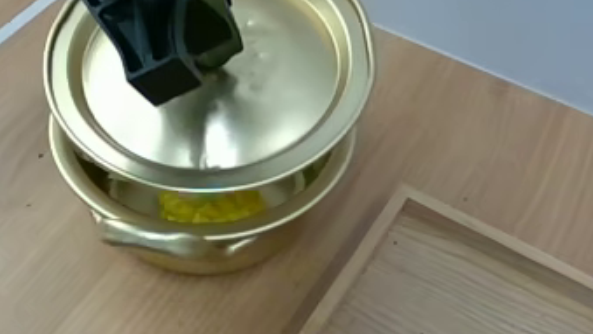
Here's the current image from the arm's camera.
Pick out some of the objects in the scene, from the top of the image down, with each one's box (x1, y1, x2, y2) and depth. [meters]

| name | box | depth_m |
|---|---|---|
| gold metal pot | [49, 119, 355, 275] | 0.320 |
| yellow object | [157, 191, 268, 224] | 0.328 |

